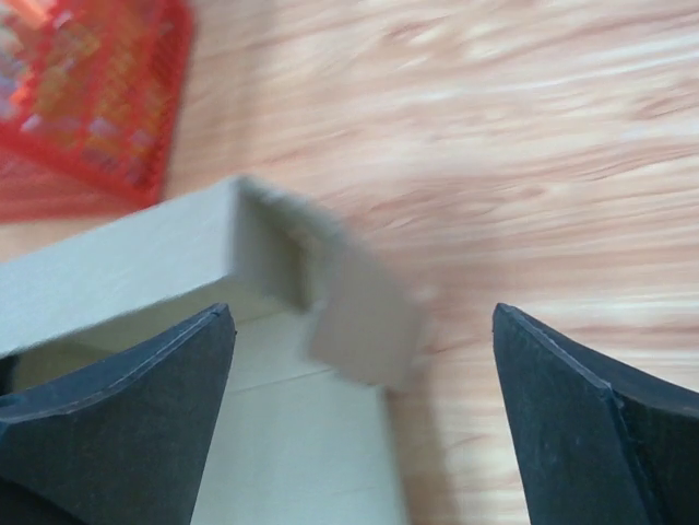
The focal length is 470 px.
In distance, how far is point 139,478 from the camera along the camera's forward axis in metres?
0.090

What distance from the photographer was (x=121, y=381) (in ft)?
0.284

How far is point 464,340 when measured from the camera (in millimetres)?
350

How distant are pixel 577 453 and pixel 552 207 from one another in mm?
300

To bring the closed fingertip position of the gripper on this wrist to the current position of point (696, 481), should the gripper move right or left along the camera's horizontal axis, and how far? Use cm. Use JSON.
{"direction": "right", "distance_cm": 4.5}

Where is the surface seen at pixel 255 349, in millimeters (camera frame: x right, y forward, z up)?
(-81, 407, -75)

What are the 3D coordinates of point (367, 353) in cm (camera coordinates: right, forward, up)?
(1.1, 28.4, -5.5)

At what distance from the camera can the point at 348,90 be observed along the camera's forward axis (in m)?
0.449

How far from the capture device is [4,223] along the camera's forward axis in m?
0.564

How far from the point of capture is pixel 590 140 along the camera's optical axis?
0.358 meters

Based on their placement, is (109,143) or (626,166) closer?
(626,166)

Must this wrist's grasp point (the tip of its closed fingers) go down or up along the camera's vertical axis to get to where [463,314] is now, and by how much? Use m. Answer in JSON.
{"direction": "down", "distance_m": 0.022}

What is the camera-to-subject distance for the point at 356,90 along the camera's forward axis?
17.56 inches

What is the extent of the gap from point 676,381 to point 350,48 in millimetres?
395

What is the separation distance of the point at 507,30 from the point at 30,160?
0.405m

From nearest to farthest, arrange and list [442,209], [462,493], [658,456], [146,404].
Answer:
[658,456]
[146,404]
[462,493]
[442,209]

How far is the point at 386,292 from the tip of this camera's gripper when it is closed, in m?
0.149

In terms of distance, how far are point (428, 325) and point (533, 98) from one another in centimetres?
20.7

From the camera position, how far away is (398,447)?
34.5 cm

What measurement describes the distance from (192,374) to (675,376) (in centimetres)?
31.4

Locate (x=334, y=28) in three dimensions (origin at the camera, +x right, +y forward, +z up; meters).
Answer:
(-0.015, 0.476, 0.239)

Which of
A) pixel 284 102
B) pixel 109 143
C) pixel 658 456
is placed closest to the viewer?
pixel 658 456

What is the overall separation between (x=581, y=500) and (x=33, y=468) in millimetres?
90

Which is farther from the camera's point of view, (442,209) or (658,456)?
(442,209)

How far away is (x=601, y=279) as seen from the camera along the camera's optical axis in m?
0.329

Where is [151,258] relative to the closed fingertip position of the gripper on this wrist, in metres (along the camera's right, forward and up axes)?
(-0.093, 0.077, 0.019)
